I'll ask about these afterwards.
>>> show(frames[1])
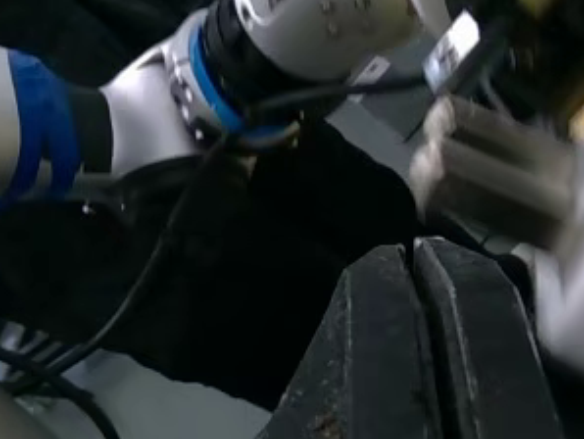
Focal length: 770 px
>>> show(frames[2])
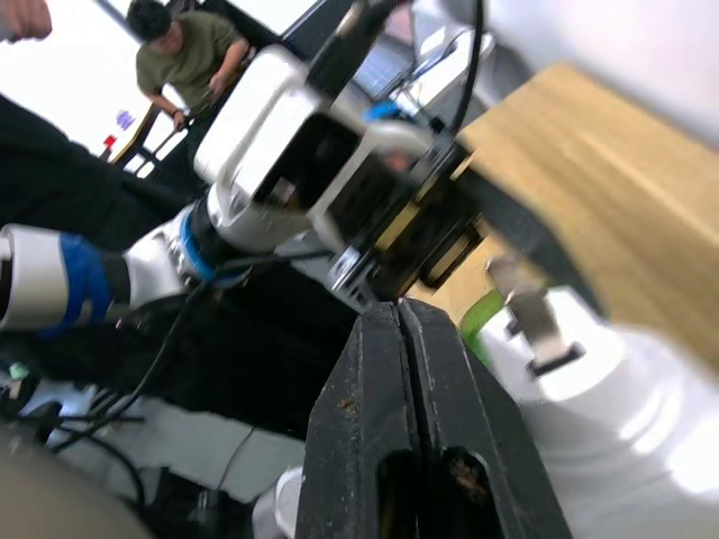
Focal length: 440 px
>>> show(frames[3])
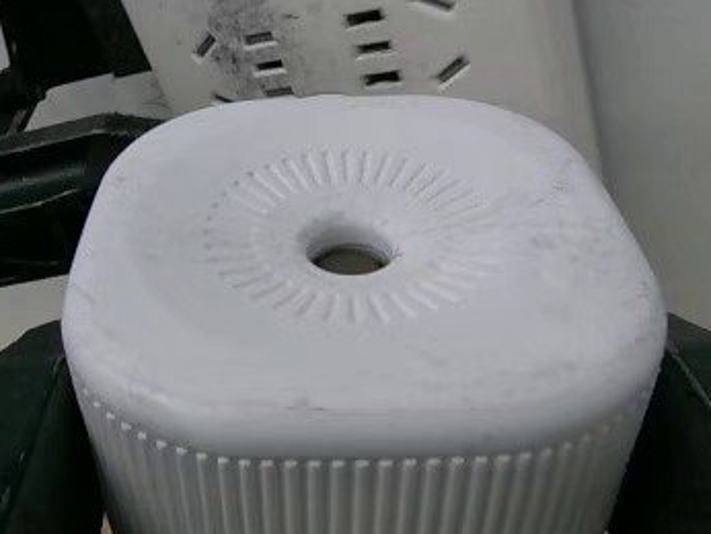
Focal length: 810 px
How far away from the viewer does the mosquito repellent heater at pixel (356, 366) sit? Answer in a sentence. Measured from the camera, the mosquito repellent heater at pixel (356, 366) is 6.7 cm away.
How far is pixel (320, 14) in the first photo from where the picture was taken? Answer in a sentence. The camera sees pixel (320, 14) in the first photo at a depth of 26.0 cm.
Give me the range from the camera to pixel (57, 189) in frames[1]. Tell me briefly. The camera depth at pixel (57, 189) in frames[1] is 32.6 cm.
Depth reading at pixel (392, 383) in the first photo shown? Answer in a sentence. The distance between the lens and pixel (392, 383) in the first photo shown is 6.5 cm.
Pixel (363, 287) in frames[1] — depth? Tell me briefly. Pixel (363, 287) in frames[1] is at a depth of 7.5 cm.
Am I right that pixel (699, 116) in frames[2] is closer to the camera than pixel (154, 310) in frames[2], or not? No.
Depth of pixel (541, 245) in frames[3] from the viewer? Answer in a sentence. Looking through the camera, pixel (541, 245) in frames[3] is about 8.1 cm away.
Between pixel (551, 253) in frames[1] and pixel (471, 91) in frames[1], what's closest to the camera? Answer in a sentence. Between pixel (471, 91) in frames[1] and pixel (551, 253) in frames[1], the nearer to the camera turns out to be pixel (551, 253) in frames[1].
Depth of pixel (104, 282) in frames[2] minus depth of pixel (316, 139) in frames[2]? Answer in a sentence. Seen from the camera, pixel (104, 282) in frames[2] lies further off than pixel (316, 139) in frames[2] by about 15.2 cm.
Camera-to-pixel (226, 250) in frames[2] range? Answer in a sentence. The picture puts pixel (226, 250) in frames[2] at a depth of 29.0 cm.
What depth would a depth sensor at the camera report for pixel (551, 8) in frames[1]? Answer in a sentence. Pixel (551, 8) in frames[1] lies at roughly 15.1 cm from the camera.
